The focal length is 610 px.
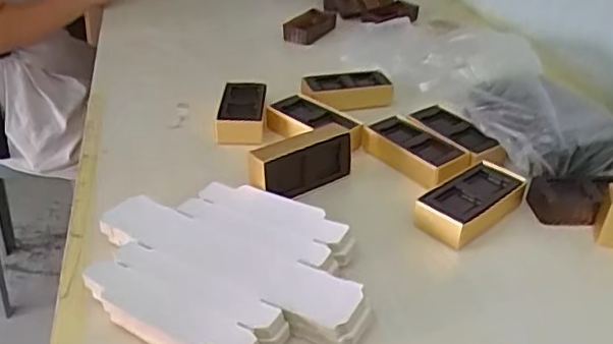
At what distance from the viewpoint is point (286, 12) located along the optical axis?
1050 millimetres

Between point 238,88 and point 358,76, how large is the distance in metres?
0.176

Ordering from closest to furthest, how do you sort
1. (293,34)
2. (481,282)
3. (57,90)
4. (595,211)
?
(481,282)
(595,211)
(293,34)
(57,90)

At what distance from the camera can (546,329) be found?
0.482 metres

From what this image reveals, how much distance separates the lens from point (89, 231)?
579 mm

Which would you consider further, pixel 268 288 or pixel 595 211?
pixel 595 211

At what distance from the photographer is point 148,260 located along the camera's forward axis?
0.526 m

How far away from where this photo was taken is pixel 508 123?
693mm

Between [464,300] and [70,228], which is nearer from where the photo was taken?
[464,300]

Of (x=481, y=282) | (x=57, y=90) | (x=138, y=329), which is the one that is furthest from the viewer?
(x=57, y=90)

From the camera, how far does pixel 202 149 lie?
31.31 inches

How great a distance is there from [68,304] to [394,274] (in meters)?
0.283

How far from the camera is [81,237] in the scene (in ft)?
1.893

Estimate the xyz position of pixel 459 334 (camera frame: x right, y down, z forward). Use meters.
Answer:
(0.122, 0.129, 0.482)

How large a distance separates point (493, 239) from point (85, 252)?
396 millimetres

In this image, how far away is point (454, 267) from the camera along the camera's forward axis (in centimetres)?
55.9

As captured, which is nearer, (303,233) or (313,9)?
(303,233)

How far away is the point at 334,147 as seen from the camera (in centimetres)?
64.7

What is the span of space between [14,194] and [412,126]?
171.6 cm

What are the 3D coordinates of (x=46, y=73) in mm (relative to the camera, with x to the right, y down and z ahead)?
(-535, -202, 1249)

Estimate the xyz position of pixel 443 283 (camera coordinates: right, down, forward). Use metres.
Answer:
(0.122, 0.100, 0.542)

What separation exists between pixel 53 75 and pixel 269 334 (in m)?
0.998

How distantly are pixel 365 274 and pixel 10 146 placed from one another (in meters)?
0.946
